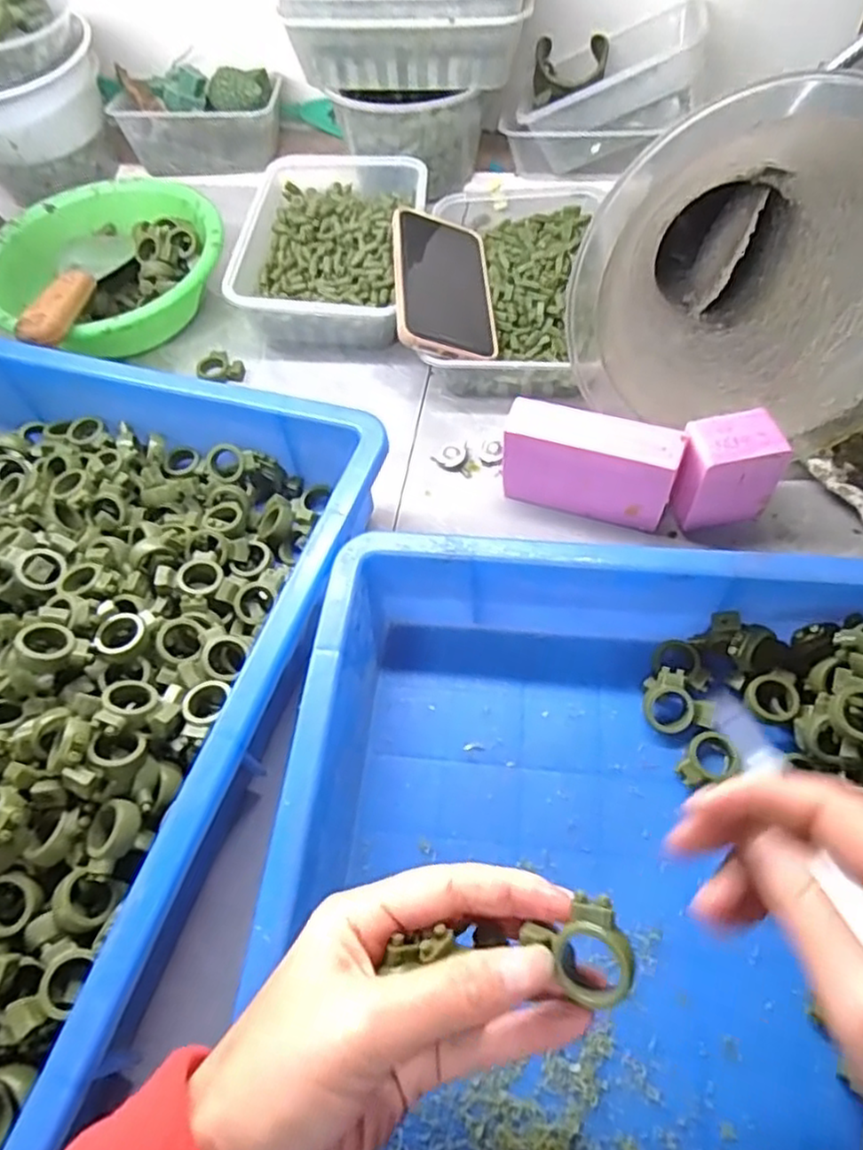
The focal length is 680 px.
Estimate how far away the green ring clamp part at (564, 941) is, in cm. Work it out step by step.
Opposite edges: (571, 901), (627, 996)
True span parallel to the image plane ≈ 3.8 cm
Apparent span = sqrt((627 - 571)^2 + (996 - 901)^2) = 110 px
Depth = focal length * true span / apparent span = 680 * 3.8 / 110 = 23.5 cm
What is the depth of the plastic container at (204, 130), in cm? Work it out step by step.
Opposite edges: (106, 112), (281, 92)
True span parallel to the image plane ≈ 18.2 cm
Apparent span = sqrt((281 - 106)^2 + (112 - 92)^2) = 176 px
Depth = focal length * true span / apparent span = 680 * 18.2 / 176 = 70.3 cm
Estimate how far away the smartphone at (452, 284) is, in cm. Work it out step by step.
Opposite edges: (439, 219), (446, 358)
True span parallel to the image plane ≈ 10.9 cm
Apparent span = sqrt((446 - 439)^2 + (358 - 219)^2) = 139 px
Depth = focal length * true span / apparent span = 680 * 10.9 / 139 = 53.3 cm
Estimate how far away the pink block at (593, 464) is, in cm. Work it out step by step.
Opposite edges: (503, 442), (674, 483)
True span parallel to the image plane ≈ 11.7 cm
Apparent span = sqrt((674 - 503)^2 + (483 - 442)^2) = 176 px
Depth = focal length * true span / apparent span = 680 * 11.7 / 176 = 45.2 cm
